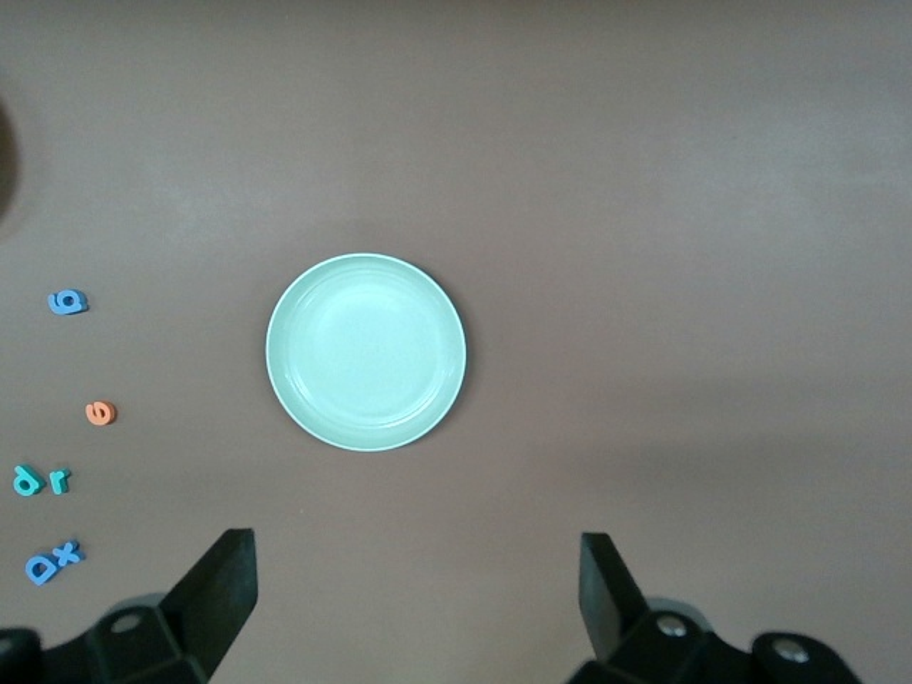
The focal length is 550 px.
> to point at the green plate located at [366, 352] how must the gripper move in left right and up down
1: left by 8.0cm / up by 0.4cm 2: right by 8.0cm / up by 0.4cm
1
> What forward distance along the gripper's axis separates the fingertips from the green plate?
1: 28.0cm 2: 40.7cm 3: 19.3cm
2
